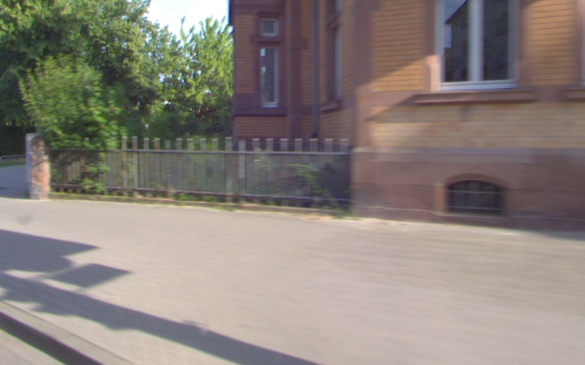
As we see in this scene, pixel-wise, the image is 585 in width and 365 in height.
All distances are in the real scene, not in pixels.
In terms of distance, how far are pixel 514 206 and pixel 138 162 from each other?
6.82 m

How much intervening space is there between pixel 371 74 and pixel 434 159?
5.24 feet

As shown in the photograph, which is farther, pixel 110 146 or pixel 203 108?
pixel 203 108

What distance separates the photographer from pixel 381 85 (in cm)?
791

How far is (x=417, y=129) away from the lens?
25.5ft

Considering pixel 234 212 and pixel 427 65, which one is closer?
pixel 427 65

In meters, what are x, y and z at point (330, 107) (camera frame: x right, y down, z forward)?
(0.72, -1.38, 9.69)

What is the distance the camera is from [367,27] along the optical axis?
7913 mm

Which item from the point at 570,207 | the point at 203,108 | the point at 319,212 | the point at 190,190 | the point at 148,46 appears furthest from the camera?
the point at 203,108

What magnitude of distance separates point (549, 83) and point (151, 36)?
3711cm

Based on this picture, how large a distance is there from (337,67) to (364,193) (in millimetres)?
3345

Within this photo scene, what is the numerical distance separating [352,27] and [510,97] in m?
2.72

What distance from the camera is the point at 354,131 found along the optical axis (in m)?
8.32

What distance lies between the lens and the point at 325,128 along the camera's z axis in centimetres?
1076

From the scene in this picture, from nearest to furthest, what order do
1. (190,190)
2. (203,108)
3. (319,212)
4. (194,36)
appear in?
(319,212) → (190,190) → (194,36) → (203,108)

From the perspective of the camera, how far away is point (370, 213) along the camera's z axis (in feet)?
26.5

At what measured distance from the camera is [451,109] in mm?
7542

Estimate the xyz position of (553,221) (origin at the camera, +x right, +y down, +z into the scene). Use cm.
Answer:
(351, 50, 705)

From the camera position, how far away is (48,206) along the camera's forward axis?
9.48 meters

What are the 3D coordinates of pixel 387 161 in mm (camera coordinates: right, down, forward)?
(1455, -321, 7912)

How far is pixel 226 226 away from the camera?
24.6 feet

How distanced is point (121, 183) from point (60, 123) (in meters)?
1.87

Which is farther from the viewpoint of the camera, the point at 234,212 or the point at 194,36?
the point at 194,36
